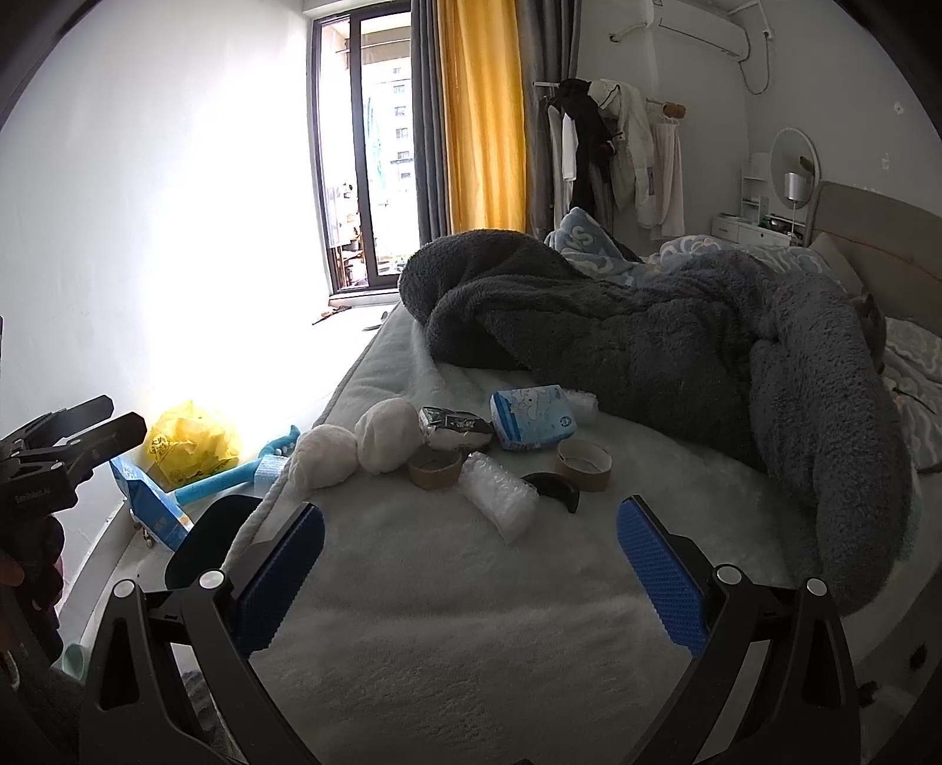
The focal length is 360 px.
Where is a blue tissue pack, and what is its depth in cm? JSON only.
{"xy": [531, 418], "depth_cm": 33.3}
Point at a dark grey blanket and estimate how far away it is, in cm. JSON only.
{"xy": [727, 354], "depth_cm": 35.0}
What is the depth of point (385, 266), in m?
2.426
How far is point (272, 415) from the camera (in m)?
1.231
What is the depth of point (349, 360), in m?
1.596
